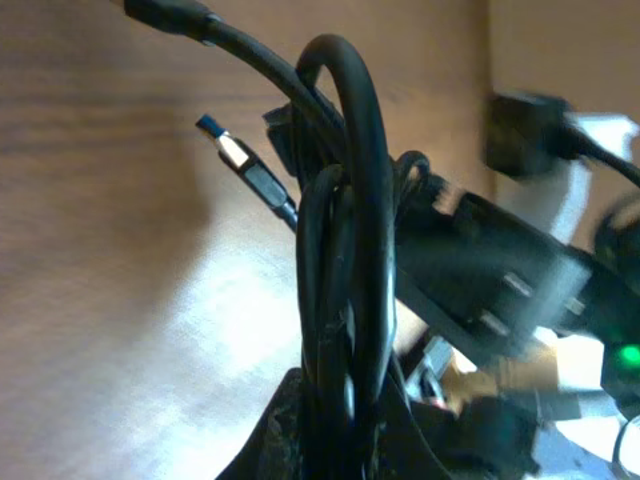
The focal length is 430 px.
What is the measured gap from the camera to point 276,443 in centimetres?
6.4

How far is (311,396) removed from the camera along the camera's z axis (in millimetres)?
80

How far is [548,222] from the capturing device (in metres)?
0.218

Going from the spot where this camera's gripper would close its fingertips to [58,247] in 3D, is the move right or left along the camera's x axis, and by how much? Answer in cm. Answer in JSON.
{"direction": "left", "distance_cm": 13.6}

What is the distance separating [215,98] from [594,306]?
27.3 cm

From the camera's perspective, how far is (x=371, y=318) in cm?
7.9

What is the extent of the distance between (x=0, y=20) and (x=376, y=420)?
23.7cm

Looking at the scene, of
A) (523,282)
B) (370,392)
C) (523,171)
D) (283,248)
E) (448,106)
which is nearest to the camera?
(370,392)

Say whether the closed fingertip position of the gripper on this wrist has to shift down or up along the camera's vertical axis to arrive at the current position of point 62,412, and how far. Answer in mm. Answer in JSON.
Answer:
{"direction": "down", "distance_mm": 55}

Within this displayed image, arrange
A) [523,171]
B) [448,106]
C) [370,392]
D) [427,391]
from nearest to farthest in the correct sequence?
1. [370,392]
2. [523,171]
3. [427,391]
4. [448,106]

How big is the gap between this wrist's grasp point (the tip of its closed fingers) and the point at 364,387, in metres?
0.017

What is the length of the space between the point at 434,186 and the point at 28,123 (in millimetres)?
211

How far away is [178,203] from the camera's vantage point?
0.909ft

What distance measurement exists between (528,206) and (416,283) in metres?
0.082

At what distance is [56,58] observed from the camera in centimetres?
21.9

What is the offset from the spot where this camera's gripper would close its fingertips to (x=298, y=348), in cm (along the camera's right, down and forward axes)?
(-2.3, 6.1, 28.5)

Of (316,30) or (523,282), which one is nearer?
(523,282)

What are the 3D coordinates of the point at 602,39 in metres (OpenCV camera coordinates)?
(0.472, -0.336, 0.692)

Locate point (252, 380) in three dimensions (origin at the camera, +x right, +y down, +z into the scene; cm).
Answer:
(-5.2, 10.9, 33.8)

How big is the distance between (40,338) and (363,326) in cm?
20.5

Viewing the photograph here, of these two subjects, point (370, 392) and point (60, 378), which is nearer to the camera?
point (370, 392)

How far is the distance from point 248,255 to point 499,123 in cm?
19.4

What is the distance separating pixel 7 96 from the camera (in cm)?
20.4

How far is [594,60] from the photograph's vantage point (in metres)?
0.708

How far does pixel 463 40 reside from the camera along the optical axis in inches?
25.93

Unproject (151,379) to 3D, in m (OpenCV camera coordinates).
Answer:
(-0.102, 0.085, 0.269)

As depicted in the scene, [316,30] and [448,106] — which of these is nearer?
[316,30]
